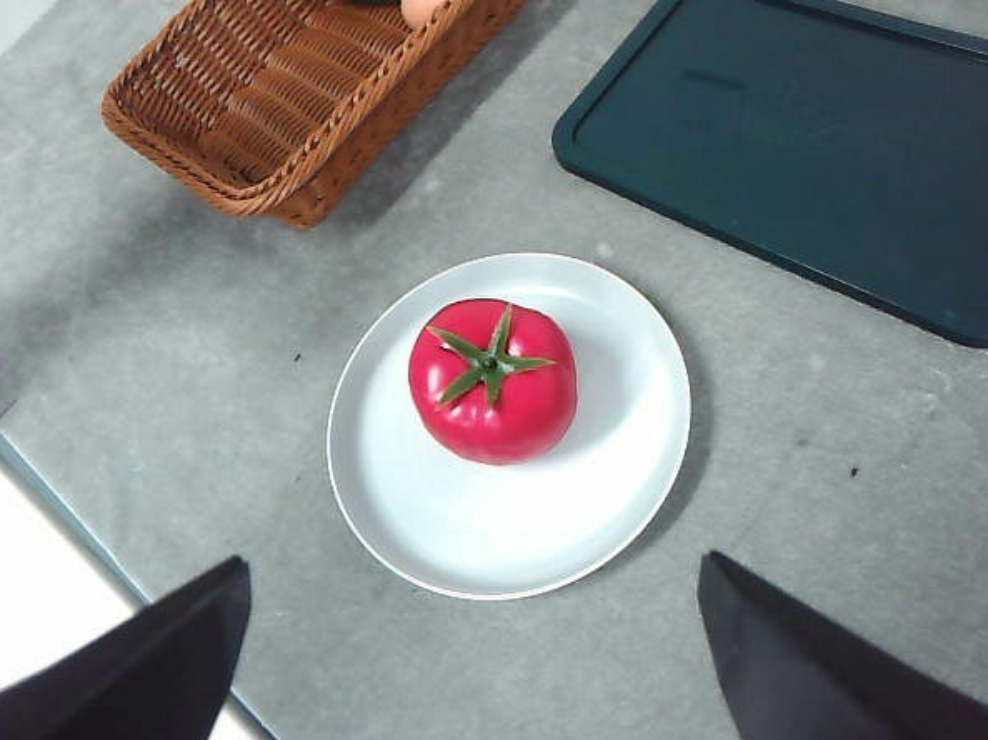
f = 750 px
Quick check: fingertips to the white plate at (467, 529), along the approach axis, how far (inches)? 8.5 inches
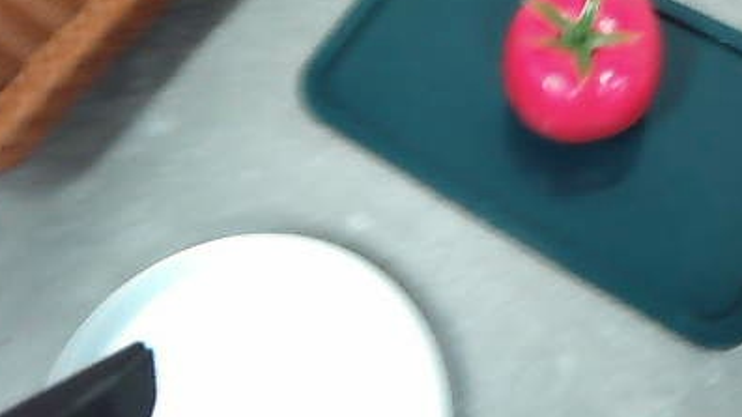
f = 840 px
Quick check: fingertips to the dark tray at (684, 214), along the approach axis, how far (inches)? 10.9 inches
